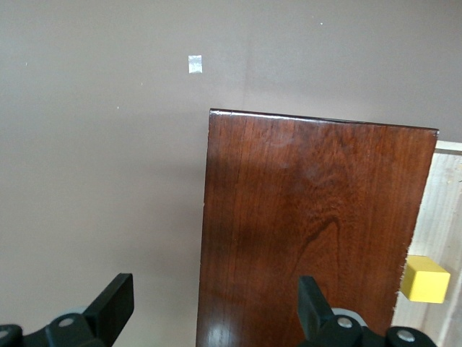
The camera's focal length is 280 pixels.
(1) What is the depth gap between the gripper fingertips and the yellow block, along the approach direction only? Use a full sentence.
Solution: In the gripper's forward direction, the gap from the tips to the yellow block measures 8.5 inches.
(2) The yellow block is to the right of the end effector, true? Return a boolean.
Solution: True
